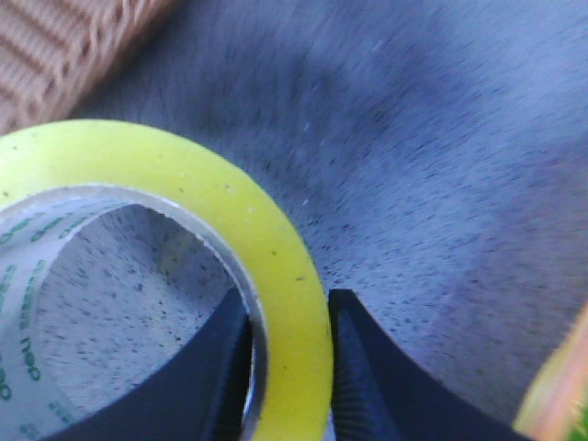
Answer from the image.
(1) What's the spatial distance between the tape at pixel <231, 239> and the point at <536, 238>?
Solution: 0.206 meters.
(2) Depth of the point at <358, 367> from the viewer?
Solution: 0.082 meters.
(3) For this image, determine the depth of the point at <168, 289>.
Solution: 0.239 meters.
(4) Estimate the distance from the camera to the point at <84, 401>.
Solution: 0.232 meters.
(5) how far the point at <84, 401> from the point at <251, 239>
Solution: 0.188 meters.
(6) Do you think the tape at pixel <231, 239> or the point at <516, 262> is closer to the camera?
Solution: The tape at pixel <231, 239>.
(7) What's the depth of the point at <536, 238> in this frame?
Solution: 0.245 meters.
